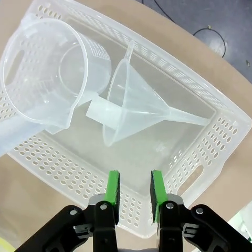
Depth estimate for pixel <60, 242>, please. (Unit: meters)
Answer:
0.079 meters
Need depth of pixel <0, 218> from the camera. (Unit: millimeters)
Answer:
391 millimeters
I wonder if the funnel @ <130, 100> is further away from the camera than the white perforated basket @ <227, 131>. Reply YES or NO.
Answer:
YES
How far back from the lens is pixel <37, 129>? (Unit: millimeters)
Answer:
224 millimeters
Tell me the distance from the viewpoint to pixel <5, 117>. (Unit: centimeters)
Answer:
24.1 centimeters
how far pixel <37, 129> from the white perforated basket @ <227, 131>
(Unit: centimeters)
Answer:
23.5 centimeters
